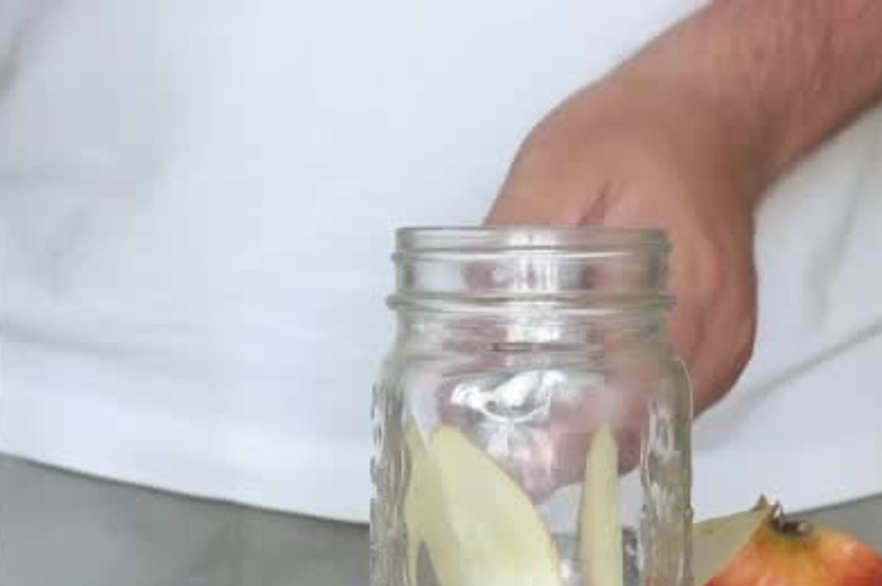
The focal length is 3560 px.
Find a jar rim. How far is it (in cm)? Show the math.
Position in the image: (528, 240)
Edges: (395, 240), (666, 240)
Size in pixels = 666 - 395 = 271 px
Physical size ~ 7.0 cm
Depth = focal length * physical size / size in pixels = 3560 * 7.0 / 271 = 92.0 cm
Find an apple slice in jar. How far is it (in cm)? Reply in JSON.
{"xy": [603, 555], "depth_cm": 92.7}
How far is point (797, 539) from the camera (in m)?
1.056
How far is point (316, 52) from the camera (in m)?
1.316
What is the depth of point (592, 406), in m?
0.931
